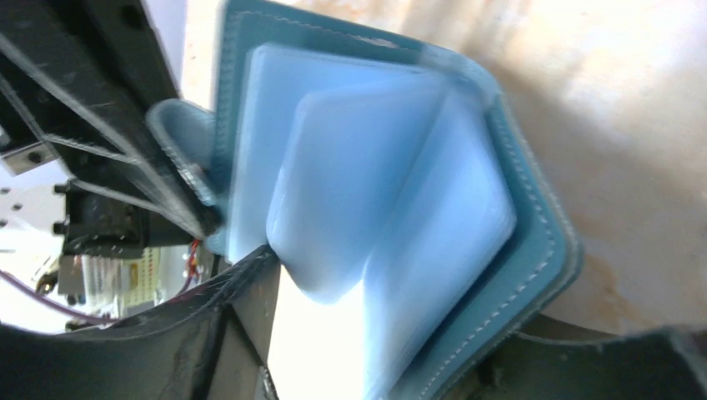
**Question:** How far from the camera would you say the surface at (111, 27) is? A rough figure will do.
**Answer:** Roughly 12cm.

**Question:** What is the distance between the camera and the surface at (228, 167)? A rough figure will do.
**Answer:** Roughly 13cm.

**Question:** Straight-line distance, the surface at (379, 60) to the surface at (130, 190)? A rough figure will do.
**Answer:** Roughly 12cm.

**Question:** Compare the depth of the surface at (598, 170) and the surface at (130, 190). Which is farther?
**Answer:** The surface at (130, 190).

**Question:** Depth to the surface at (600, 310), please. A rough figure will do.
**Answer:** Roughly 10cm.

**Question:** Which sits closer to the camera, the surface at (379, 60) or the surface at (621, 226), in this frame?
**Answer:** The surface at (621, 226).

